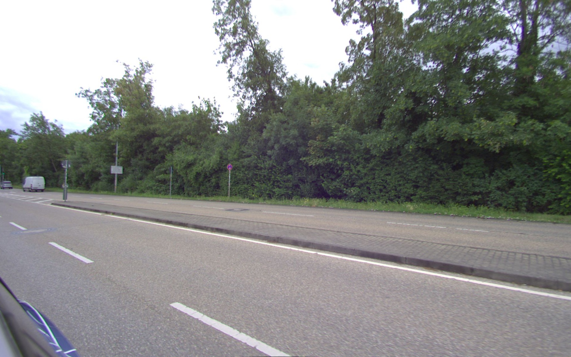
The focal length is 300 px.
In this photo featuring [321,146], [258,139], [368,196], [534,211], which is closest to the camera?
[534,211]

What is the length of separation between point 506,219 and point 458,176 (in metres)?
2.97

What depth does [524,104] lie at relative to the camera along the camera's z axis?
12817mm

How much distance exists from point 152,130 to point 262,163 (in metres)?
17.6

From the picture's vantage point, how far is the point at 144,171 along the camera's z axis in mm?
33548

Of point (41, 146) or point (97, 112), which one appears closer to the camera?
point (97, 112)

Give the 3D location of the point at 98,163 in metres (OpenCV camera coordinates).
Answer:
(-24.40, -1.85, 39.69)

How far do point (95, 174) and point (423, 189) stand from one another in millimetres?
42599

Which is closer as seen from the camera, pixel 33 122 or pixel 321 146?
pixel 321 146

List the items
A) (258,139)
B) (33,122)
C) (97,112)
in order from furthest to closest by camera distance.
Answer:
1. (33,122)
2. (97,112)
3. (258,139)

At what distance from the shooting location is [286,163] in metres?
19.5

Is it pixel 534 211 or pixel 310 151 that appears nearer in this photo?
pixel 534 211

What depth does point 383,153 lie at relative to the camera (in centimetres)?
1446

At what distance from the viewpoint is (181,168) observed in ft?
87.5

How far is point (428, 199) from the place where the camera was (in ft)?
47.1

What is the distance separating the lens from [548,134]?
11.6m

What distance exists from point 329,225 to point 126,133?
3229 cm

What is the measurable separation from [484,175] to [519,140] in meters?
2.54

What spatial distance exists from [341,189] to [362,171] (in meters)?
1.55

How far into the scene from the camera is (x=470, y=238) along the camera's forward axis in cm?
737

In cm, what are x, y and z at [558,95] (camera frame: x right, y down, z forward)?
(1146, -331, 1226)

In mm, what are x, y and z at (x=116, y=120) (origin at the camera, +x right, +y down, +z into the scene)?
(-21555, -7299, 38847)

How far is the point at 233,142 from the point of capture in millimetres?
27175
